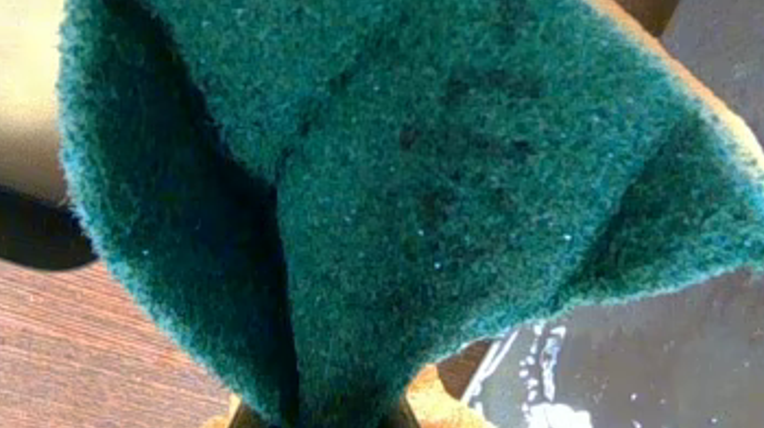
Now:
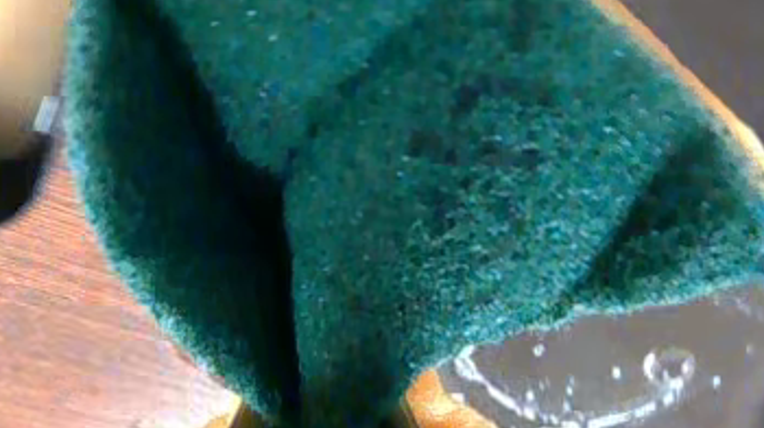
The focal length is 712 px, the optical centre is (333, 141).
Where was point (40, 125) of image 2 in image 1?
hidden
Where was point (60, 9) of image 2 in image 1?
hidden
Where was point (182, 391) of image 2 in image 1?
out of view
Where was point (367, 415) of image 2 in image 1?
on the gripper
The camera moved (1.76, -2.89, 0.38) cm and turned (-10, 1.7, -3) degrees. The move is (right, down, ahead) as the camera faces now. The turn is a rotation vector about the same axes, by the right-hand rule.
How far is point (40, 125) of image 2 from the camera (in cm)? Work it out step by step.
In image 1: hidden, so can't triangulate
Depth by eye ~ 23.6 cm
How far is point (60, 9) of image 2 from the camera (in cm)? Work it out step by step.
In image 1: hidden, so can't triangulate
Depth by eye ~ 22.2 cm
